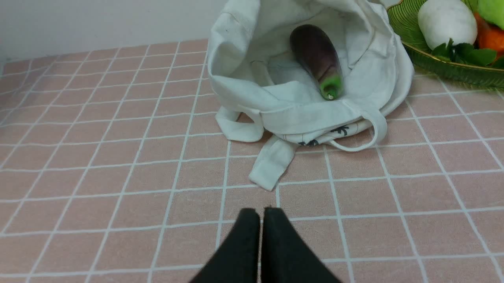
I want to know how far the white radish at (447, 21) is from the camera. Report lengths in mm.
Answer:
387mm
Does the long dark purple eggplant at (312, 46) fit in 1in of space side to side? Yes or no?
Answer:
No
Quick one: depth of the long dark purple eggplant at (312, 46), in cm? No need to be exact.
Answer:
40cm
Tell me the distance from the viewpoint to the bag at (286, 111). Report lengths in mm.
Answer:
290mm
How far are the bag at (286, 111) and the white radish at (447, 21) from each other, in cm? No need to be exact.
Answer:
23cm
